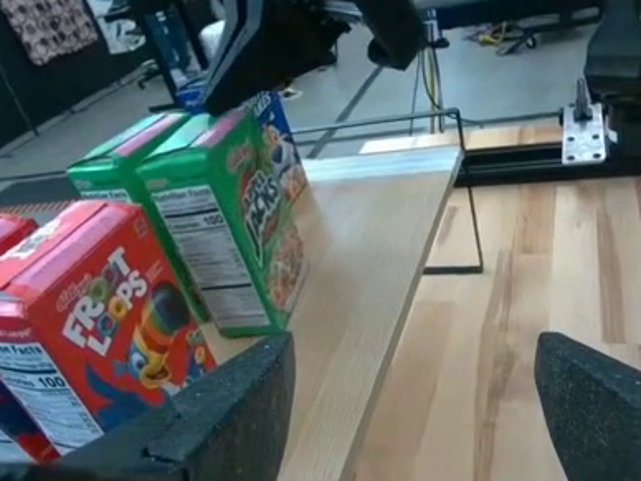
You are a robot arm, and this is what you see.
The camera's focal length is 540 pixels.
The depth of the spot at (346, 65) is 177.7 inches.
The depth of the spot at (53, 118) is 217.7 inches.
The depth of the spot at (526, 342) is 17.8 inches.
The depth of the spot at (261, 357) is 3.6 inches.
